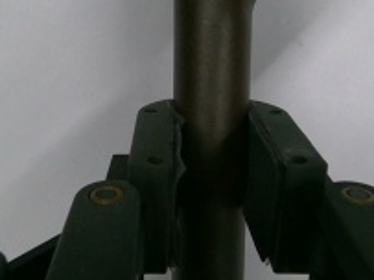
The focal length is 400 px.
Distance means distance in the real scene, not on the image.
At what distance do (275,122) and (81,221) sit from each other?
1.94 inches

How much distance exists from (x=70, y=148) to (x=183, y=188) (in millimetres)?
55

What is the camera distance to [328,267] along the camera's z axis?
0.237ft

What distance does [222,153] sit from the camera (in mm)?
94

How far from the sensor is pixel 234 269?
0.316 ft

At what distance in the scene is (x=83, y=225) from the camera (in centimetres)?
6.5

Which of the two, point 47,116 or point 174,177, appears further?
point 47,116

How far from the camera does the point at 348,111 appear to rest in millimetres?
133

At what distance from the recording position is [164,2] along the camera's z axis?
0.436ft

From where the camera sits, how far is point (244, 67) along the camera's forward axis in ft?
0.311

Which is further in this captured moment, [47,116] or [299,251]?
[47,116]

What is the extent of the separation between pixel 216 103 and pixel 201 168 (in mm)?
15

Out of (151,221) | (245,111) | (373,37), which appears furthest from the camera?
(373,37)

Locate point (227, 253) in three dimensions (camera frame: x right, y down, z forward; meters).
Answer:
(0.010, 0.027, 0.095)

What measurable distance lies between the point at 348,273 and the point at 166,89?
8.7 centimetres

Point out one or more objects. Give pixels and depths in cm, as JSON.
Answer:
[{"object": "comb handle", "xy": [210, 52], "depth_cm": 9.0}]

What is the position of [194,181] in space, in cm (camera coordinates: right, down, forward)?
(0.2, 1.0, 9.5)

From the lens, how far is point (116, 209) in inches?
2.71
